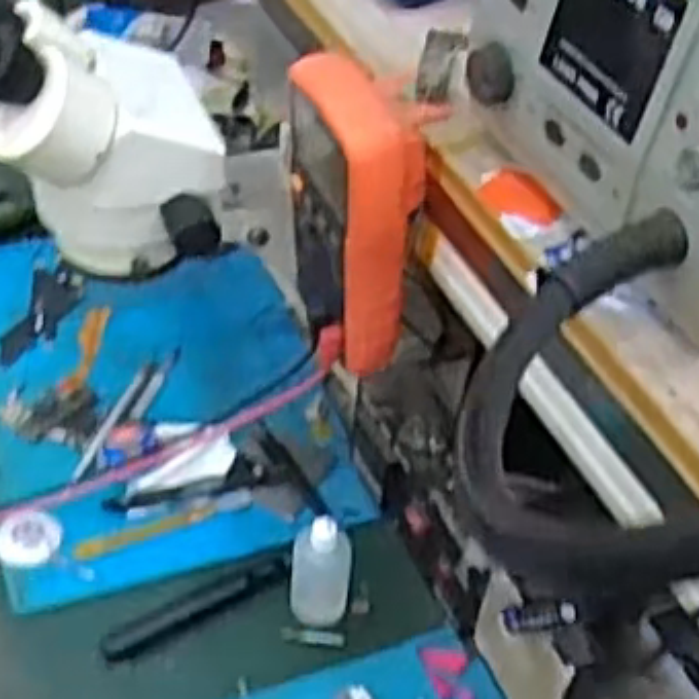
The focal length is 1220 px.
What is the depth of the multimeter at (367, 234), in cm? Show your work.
Edges: (330, 53), (384, 367)
Actual span ≈ 17.9 cm
Span in the image = √((384 - 330)² + (367 - 53)²) = 319 px
Distance from the camera = focal length · actual span / span in the image = 1220 · 17.9 / 319 = 68.5 cm
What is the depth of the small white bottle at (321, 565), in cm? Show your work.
Edges: (325, 515), (319, 628)
Actual span ≈ 6.9 cm
Span in the image = √((325 - 319)² + (628 - 515)²) = 113 px
Distance from the camera = focal length · actual span / span in the image = 1220 · 6.9 / 113 = 74.5 cm
